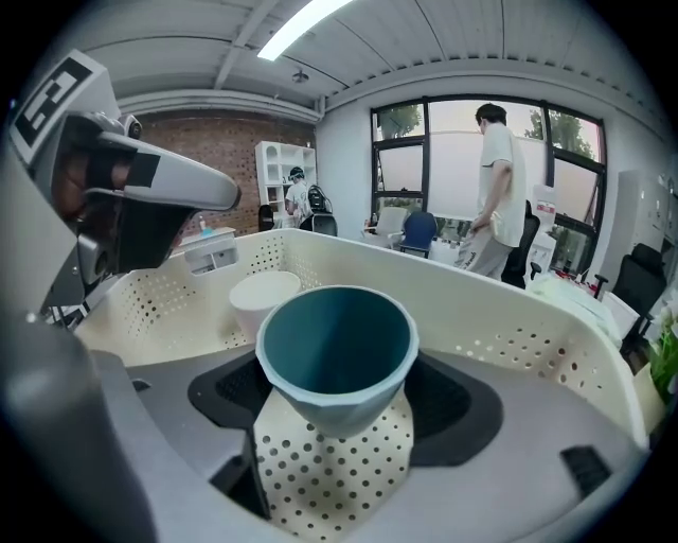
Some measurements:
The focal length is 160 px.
> Figure out whether the cream cup @ (266, 298) or the teal cup @ (334, 344) is nearer the camera. Reply in plain English.
That would be the teal cup.
> Looking at this photo, what's the depth of point (415, 133) (m)? Reply in plain English.
1.82 m, roughly.
> How far back from the lens is point (222, 223) (m)? Reply in plain English.
The camera is 2.00 m from point (222, 223).
